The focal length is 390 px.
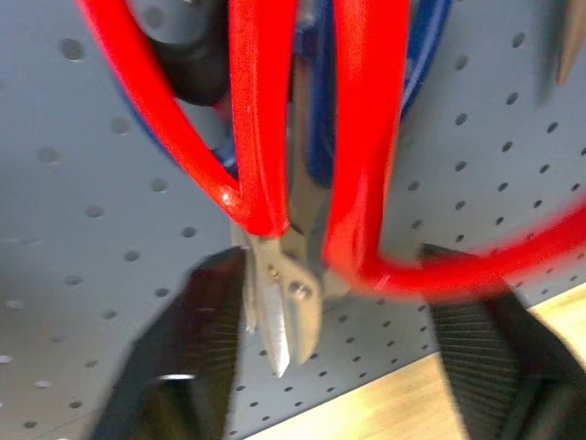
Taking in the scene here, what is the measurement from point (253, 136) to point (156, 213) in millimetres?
89

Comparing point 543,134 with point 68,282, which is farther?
point 543,134

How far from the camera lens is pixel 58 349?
0.593 ft

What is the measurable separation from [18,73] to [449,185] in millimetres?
178

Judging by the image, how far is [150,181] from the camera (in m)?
0.143

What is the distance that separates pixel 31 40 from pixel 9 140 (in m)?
0.034

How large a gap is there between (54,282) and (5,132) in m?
0.065

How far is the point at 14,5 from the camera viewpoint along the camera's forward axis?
4.09 inches

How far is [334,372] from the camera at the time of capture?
0.261 m

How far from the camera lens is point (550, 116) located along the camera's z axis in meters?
0.186

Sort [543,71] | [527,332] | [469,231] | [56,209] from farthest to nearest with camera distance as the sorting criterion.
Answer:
[469,231] → [543,71] → [56,209] → [527,332]

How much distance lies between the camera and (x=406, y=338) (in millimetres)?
260

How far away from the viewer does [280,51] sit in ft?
0.227

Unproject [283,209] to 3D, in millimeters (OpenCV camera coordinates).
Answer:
(-2, -2, 90)

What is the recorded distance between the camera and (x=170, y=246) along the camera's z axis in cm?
16.4

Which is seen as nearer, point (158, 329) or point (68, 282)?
point (158, 329)

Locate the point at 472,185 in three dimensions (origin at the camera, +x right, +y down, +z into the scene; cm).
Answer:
(9.2, -1.8, 19.6)
